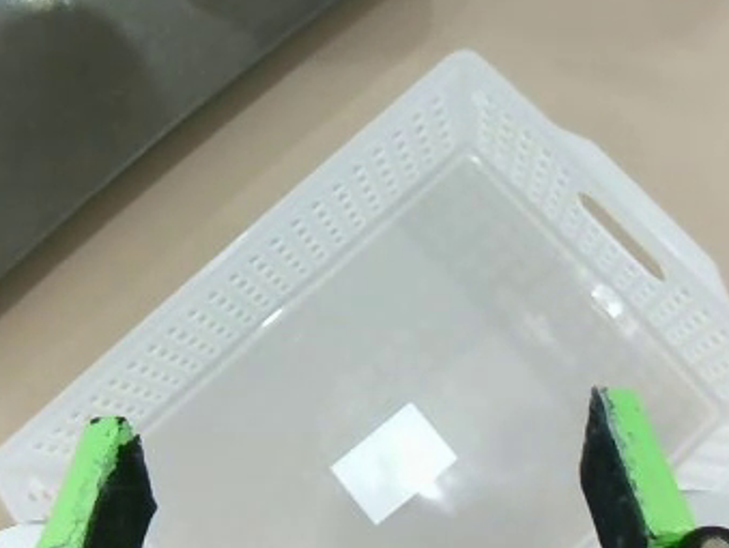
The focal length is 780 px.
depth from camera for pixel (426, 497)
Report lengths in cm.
36.2
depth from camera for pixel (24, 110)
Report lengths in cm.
44.5
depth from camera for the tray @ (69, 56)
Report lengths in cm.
44.9
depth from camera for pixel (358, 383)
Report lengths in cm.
37.9
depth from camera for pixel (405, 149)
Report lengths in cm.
35.9
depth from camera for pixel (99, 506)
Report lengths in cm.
11.6
